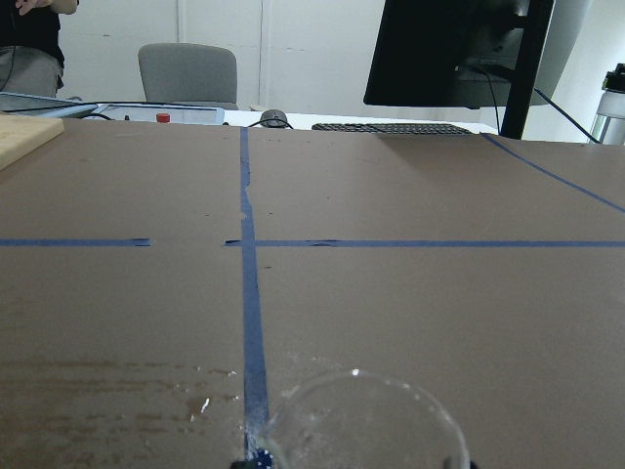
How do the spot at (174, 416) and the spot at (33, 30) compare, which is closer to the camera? the spot at (174, 416)
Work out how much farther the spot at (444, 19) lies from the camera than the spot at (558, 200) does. 9.5 in
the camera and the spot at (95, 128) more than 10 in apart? yes
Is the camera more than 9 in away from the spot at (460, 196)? yes
